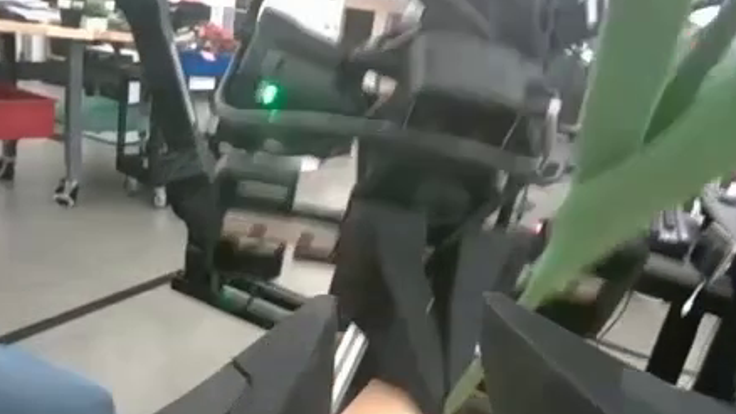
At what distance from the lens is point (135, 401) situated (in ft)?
5.564

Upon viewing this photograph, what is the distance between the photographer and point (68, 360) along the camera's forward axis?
71.75 inches

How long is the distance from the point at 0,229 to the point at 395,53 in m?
3.067

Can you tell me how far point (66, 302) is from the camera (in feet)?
7.144

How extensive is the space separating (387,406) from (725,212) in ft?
2.881

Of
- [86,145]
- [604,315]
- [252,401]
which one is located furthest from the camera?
[86,145]

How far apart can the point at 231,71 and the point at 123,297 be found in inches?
90.03

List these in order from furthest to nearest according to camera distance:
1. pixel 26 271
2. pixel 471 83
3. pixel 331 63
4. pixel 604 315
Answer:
pixel 26 271 → pixel 331 63 → pixel 604 315 → pixel 471 83

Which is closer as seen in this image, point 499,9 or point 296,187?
point 296,187

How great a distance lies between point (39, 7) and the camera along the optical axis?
2867mm

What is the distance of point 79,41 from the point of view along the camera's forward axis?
301.2 centimetres

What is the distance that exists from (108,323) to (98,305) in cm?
15.0

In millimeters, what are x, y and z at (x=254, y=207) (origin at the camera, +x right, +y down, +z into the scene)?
(-46, 0, 223)

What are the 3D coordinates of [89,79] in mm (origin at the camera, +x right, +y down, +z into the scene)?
(-1750, -798, 3399)

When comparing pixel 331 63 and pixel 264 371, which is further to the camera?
pixel 331 63

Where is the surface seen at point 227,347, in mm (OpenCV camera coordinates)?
(-542, 541, 2081)

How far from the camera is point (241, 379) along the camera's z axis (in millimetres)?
69

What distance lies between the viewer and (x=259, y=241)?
23.0 cm

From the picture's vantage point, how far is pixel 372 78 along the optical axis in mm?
281

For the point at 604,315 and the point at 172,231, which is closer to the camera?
the point at 604,315

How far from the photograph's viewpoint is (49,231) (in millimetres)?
2776

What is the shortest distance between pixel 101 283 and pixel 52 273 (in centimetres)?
22.6

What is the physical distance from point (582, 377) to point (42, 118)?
3.449 metres
